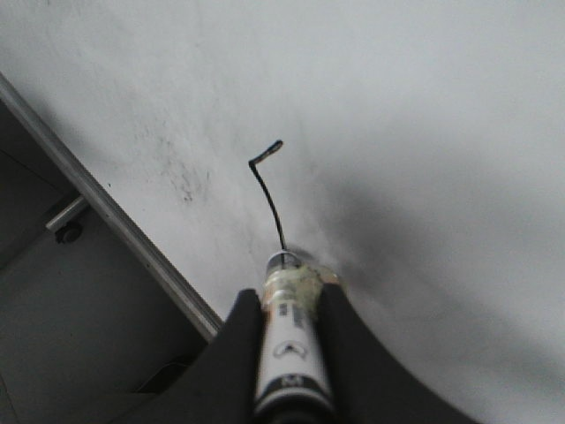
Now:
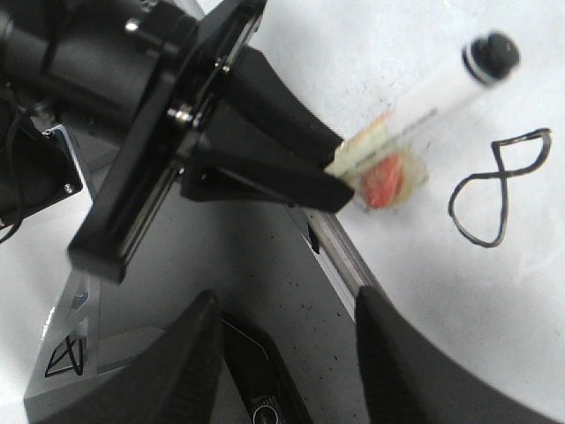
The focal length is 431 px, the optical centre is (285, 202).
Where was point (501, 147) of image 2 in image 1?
[257, 165]
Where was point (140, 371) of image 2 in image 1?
on the gripper
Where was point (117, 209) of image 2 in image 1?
moved
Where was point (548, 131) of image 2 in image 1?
[282, 141]
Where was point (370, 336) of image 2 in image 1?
on the gripper
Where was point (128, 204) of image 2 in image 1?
moved
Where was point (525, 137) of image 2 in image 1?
[269, 151]
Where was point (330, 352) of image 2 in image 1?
hidden
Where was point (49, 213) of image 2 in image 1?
out of view
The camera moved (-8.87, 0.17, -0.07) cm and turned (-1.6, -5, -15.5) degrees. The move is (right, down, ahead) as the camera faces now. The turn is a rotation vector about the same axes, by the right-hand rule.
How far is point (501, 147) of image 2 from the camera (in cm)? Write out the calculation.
Same point in image 1: (257, 165)
Lens distortion: small
With the camera's turn undone = (257, 165) rotated by (1.6, 5, 15.5) degrees = (307, 152)
Shift in x = 307 - 501 = -194 px
Pixels from centre = 307 - 285 = 22 px
Depth = (focal length * move right - pixels from centre * move ahead) / shift = (431 * (-8.87) - 22 * (-0.07)) / (-194) = (-3822.97 - (-1.54)) / (-194) = -3821.43 / (-194) = 19.7 cm
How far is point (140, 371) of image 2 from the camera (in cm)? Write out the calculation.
Same point in image 1: it moves with the camera, so can't triangulate
Depth ≈ 7.6 cm
